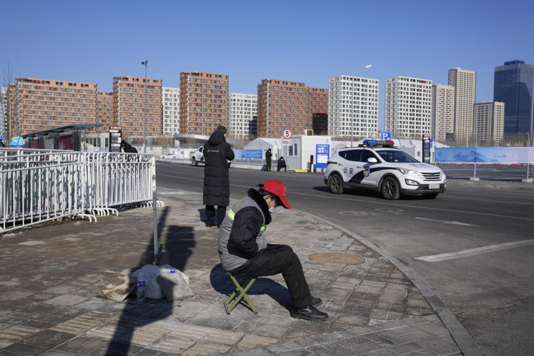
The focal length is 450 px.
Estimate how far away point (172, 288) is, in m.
4.754
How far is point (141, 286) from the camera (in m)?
4.754
